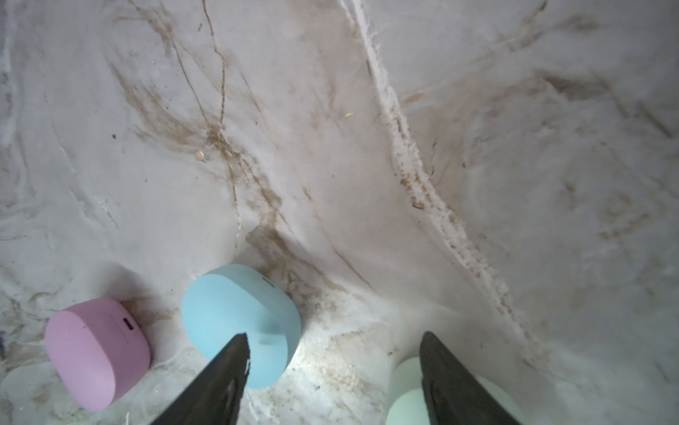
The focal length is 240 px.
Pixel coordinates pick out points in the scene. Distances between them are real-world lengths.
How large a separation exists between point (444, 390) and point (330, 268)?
66 millimetres

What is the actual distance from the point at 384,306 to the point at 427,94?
0.315ft

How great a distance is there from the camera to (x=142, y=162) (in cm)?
14.6

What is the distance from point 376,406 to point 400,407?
34 mm

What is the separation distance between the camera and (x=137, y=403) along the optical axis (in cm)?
15.9

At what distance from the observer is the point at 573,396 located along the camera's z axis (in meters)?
0.102

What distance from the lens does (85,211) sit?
159 millimetres

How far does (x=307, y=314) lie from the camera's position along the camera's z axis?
0.128 meters

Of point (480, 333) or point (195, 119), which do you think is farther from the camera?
point (195, 119)

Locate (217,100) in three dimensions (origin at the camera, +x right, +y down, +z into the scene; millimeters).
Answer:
(-65, -57, 131)

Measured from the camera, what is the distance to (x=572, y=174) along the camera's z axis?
0.097 m

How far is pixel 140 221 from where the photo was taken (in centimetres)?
14.9

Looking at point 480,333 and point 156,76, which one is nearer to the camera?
point 480,333

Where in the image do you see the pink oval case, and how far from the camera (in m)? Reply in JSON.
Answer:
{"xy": [95, 349], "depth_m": 0.131}

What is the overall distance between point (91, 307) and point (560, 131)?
0.839 feet

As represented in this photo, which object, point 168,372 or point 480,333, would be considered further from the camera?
point 168,372

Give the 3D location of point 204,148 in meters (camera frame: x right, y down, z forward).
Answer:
(-0.074, -0.033, 0.135)

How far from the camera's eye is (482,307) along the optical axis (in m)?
0.108
